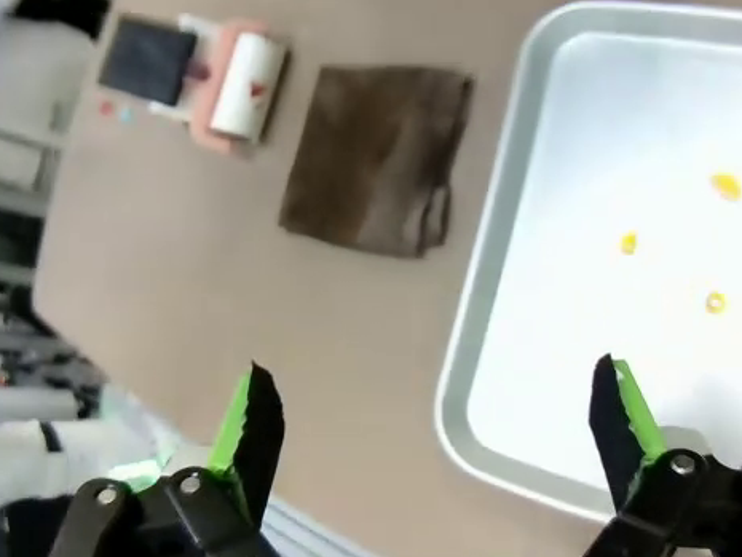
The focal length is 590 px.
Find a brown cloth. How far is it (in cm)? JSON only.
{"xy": [382, 136], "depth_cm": 49.3}
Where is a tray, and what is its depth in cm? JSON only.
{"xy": [701, 203], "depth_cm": 36.3}
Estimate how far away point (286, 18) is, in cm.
60.9
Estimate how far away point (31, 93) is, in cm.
265.2
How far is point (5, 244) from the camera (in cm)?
195.2
